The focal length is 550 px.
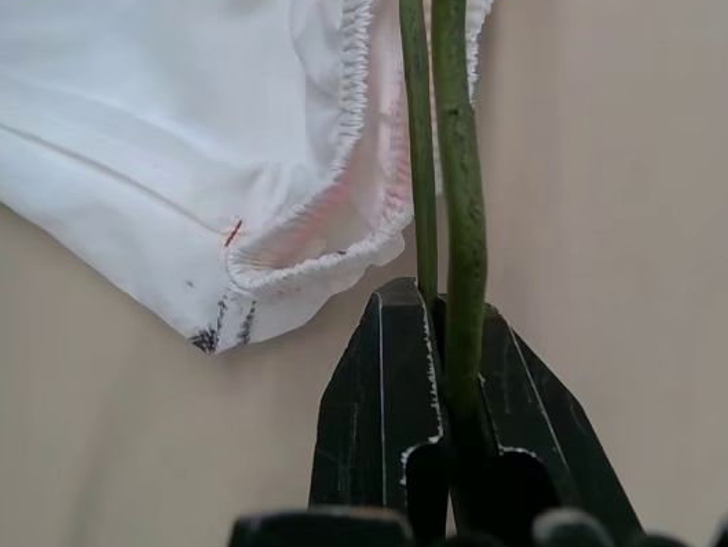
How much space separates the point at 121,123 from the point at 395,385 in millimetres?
160

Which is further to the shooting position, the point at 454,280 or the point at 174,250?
the point at 174,250

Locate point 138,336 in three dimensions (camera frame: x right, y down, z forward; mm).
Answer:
(-71, 20, 174)

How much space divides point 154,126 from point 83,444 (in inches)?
4.10

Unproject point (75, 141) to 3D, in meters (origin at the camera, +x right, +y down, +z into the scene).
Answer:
(-0.094, -0.043, 0.179)

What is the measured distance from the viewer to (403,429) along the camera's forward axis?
0.193ft

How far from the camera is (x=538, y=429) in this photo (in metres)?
0.060

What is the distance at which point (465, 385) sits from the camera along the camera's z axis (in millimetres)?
65

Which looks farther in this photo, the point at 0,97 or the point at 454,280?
the point at 0,97

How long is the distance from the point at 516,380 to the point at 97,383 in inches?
5.71

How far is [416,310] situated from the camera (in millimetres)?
76

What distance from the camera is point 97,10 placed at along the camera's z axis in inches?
7.68

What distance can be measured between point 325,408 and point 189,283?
11.1 cm

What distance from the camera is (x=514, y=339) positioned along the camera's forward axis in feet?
0.237

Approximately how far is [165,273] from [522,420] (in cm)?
13.2

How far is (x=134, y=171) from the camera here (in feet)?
0.578

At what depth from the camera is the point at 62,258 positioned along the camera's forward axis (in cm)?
17.7

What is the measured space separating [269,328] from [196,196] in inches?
2.16

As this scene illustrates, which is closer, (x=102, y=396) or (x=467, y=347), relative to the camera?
(x=467, y=347)

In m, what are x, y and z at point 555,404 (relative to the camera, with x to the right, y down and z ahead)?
(0.023, 0.015, 0.063)

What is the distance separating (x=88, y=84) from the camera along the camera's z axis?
189 millimetres
